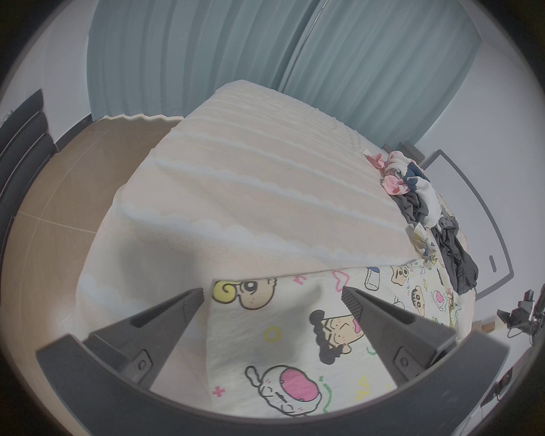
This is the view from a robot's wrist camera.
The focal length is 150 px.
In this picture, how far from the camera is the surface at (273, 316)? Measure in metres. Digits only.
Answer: 0.090
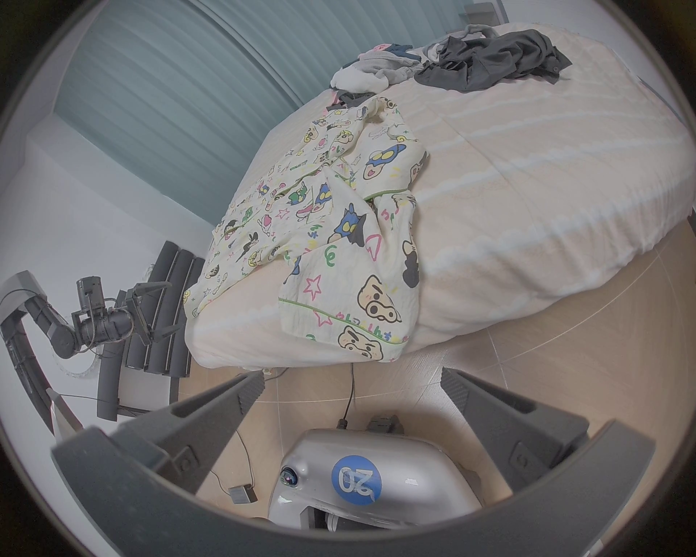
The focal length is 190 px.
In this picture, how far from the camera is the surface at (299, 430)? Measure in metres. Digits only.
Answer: 0.582
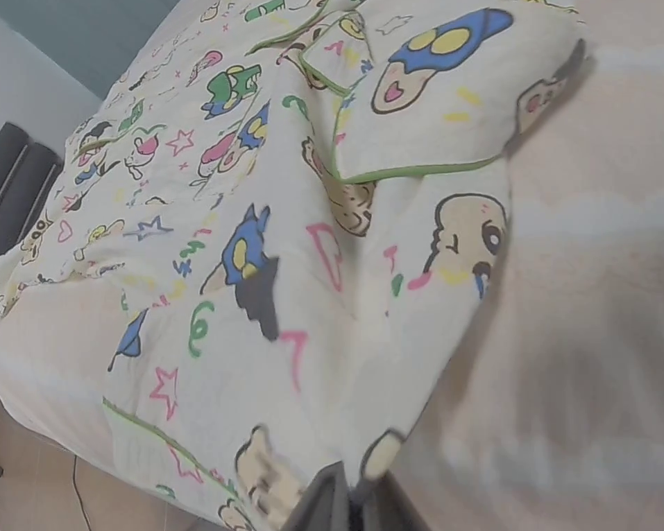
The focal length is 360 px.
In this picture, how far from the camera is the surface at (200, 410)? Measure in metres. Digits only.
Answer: 0.132
